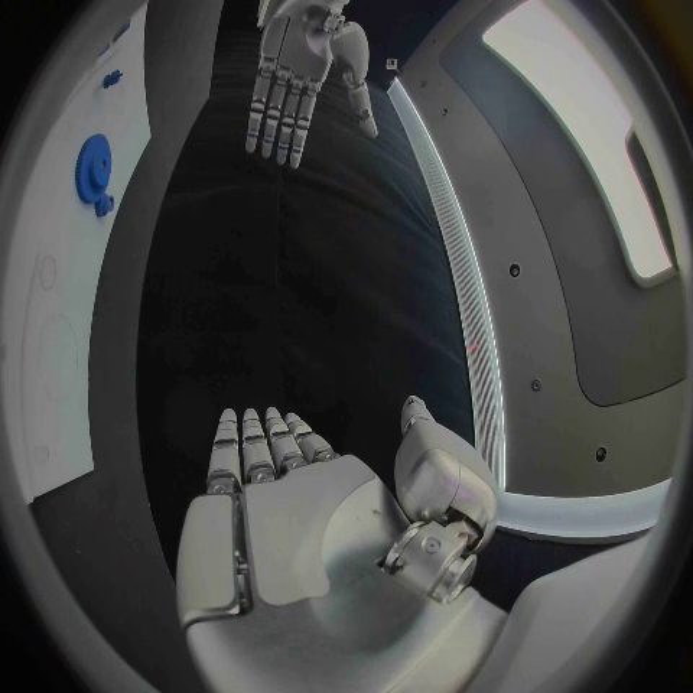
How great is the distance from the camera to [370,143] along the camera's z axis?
123.2 cm

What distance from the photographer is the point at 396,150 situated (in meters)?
1.415

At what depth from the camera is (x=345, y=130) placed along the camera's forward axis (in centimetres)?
112.0

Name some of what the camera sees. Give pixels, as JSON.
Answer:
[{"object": "gear", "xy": [96, 172]}]

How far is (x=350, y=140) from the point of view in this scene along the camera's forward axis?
3.643 ft
